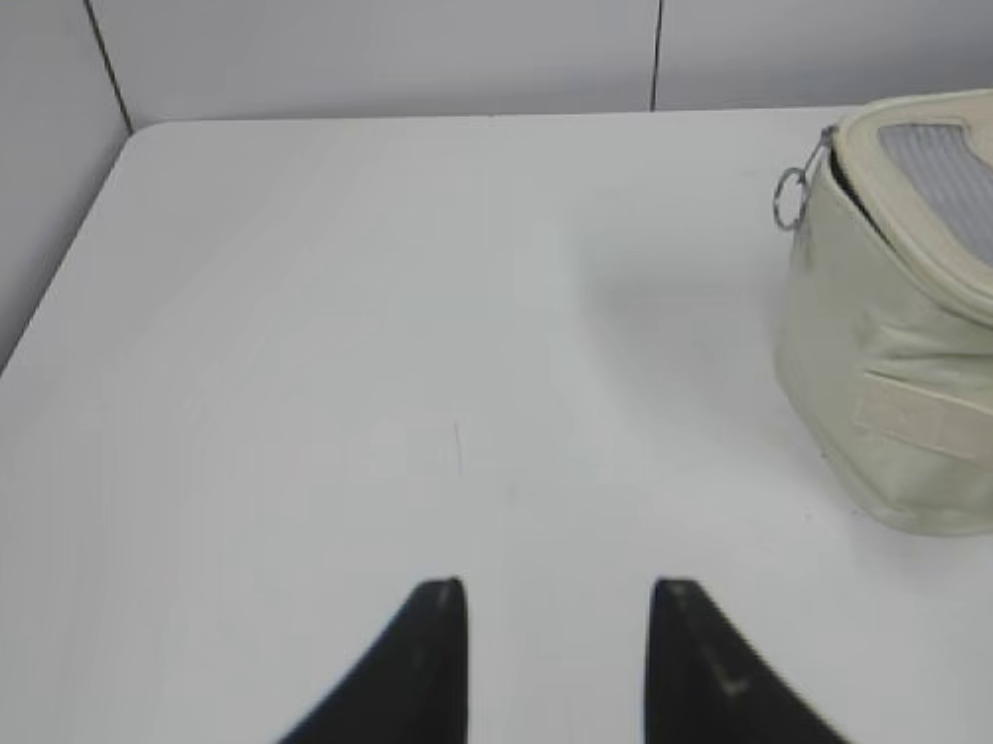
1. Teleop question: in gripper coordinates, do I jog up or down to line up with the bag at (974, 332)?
Down.
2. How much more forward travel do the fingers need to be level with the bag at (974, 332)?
25.9 centimeters.
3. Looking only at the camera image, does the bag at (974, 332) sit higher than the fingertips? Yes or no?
Yes.
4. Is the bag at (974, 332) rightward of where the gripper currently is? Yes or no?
Yes.
